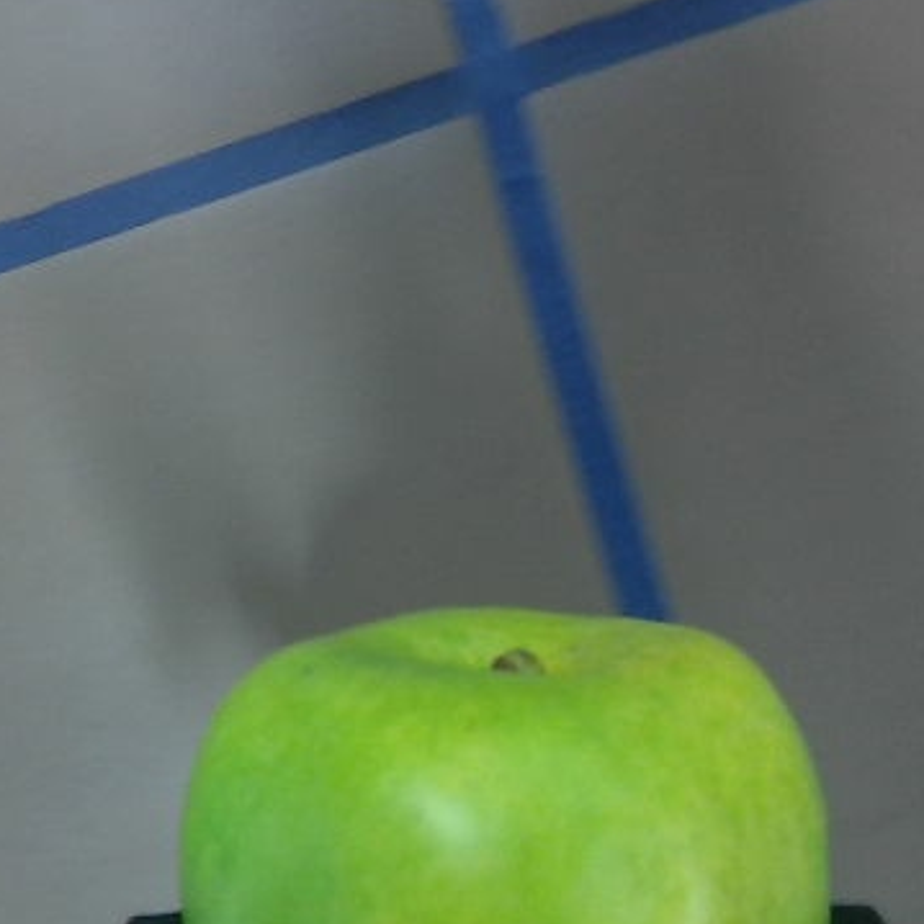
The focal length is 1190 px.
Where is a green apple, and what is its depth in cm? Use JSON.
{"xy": [508, 891], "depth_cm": 13.6}
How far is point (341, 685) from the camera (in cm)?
15.4
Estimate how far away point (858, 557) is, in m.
0.243
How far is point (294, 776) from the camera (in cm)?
14.5
